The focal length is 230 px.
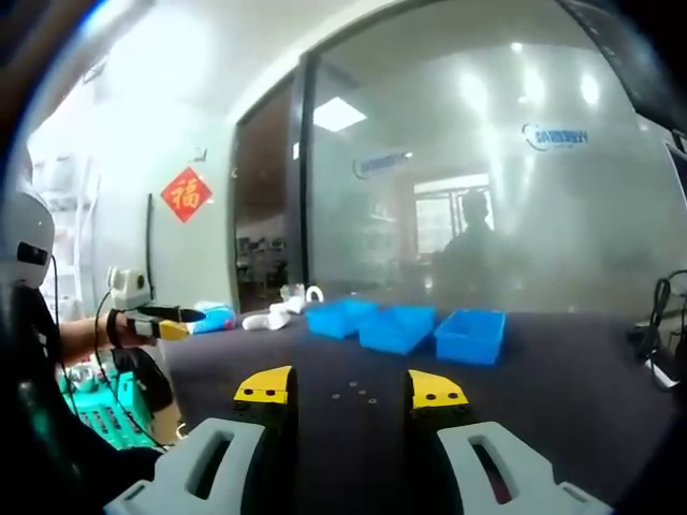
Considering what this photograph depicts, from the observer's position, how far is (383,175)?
0.777 meters

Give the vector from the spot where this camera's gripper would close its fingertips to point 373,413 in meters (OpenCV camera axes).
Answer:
(0.009, 0.122, 0.102)

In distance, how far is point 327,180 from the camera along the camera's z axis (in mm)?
945

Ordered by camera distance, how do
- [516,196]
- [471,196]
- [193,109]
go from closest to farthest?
[516,196] < [471,196] < [193,109]

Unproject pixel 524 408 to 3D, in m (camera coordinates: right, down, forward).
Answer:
(0.199, 0.170, 0.173)

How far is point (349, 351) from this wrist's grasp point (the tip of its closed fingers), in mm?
324

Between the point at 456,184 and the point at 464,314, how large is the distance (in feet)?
1.328

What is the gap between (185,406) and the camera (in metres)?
0.197

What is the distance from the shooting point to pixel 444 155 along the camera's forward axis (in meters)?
0.634

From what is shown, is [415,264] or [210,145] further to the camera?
[210,145]

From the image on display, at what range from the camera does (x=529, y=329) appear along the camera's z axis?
0.399 m

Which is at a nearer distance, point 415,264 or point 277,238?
point 415,264

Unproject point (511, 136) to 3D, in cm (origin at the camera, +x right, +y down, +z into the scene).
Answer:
(47.2, -39.0, 49.1)

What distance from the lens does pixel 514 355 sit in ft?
1.010

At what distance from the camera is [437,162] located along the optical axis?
2.143 feet

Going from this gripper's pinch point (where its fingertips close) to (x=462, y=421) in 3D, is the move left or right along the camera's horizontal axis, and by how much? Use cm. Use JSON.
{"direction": "right", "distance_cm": 2.5}

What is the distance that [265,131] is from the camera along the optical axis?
133.7 cm

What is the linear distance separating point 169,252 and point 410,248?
1647 millimetres

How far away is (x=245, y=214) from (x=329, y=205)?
949mm

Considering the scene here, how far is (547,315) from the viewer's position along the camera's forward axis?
452 millimetres

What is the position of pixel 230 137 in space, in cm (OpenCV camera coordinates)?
(-109.0, -110.2, 152.8)

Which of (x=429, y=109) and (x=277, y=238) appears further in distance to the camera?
(x=277, y=238)

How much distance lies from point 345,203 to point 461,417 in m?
0.892

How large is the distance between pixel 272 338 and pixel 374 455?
1.340 feet

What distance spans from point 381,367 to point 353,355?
0.074 m

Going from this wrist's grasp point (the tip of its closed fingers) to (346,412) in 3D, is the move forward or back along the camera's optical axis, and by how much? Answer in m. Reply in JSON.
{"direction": "forward", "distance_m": 0.106}

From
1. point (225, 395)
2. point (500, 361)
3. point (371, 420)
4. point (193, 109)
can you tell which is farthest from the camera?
point (193, 109)
